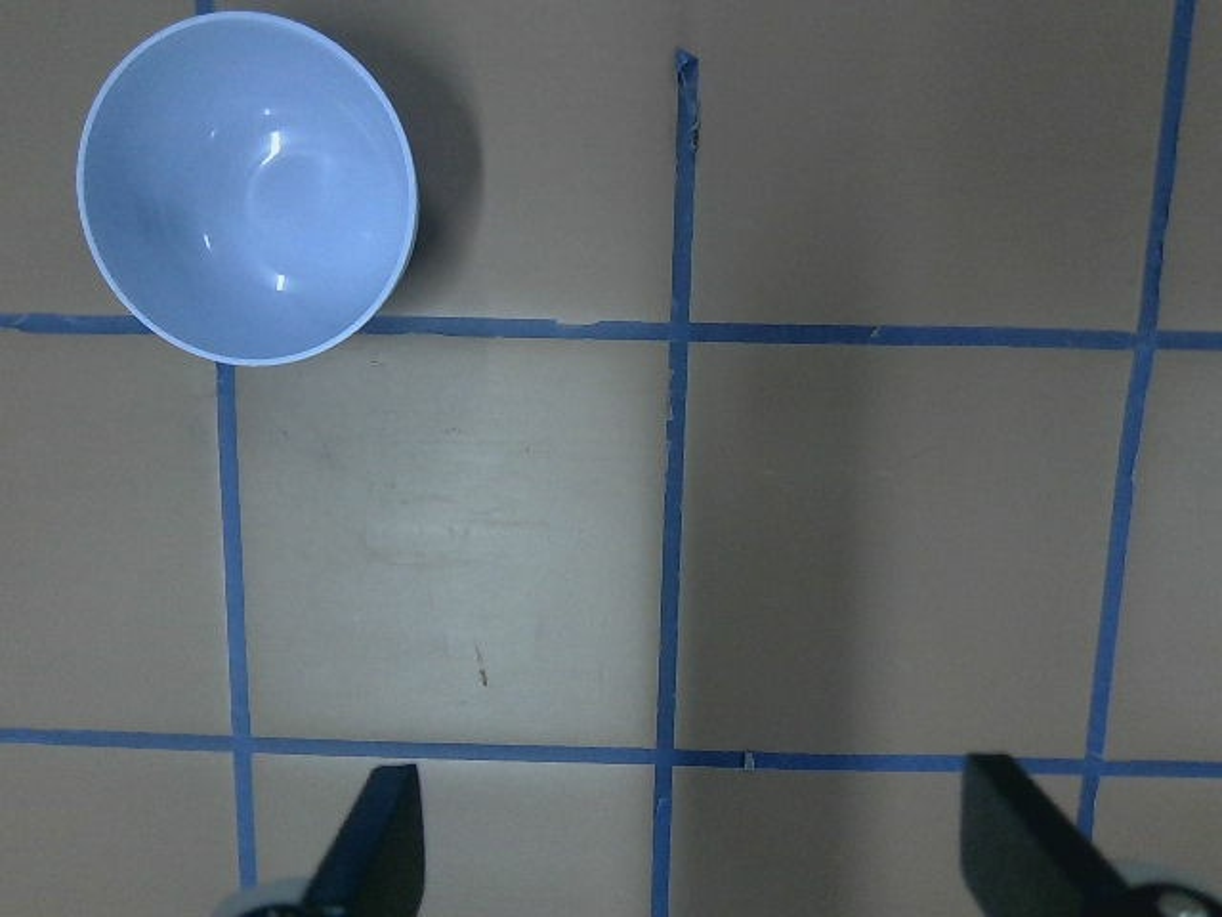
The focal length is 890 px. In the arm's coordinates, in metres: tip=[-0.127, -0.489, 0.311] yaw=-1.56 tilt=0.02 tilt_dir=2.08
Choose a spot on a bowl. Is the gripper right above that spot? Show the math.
Bowl: at (249, 201)
Spot straight below the gripper: (652, 496)
Error right in the picture ~ -0.201 m
Error up in the picture ~ 0.157 m
Picture right, in the arm's axes = (cos(yaw), sin(yaw)) = (cos(-1.56), sin(-1.56)) = (0.011, -1.000)
Picture up, in the arm's axes = (-sin(yaw), cos(yaw)) = (1.000, 0.011)
Move = error right * picture right + error up * picture up = -0.201 * (0.011, -1.000) + 0.157 * (1.000, 0.011) = (0.155, 0.203) m
New position = tip + move = (-0.127, -0.489) + (0.155, 0.203) = (0.028, -0.286) m
Distance to move = sqrt(0.155**2 + 0.203**2) = 0.255 m
Lined up (within 0.02 m)? 0.255 >= 0.02, so no
